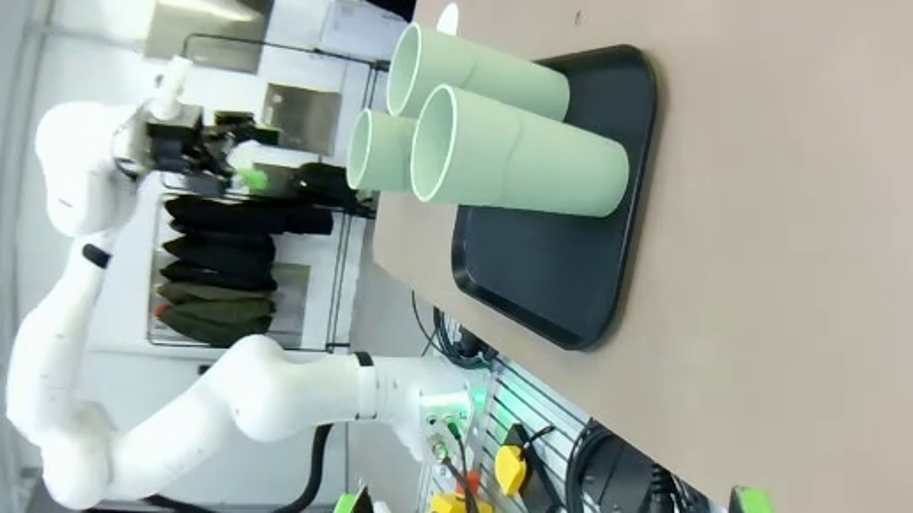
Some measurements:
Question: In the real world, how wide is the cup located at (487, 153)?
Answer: 0.073 m

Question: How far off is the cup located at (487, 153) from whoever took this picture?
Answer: 0.435 m

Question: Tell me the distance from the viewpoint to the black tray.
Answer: 0.605 m

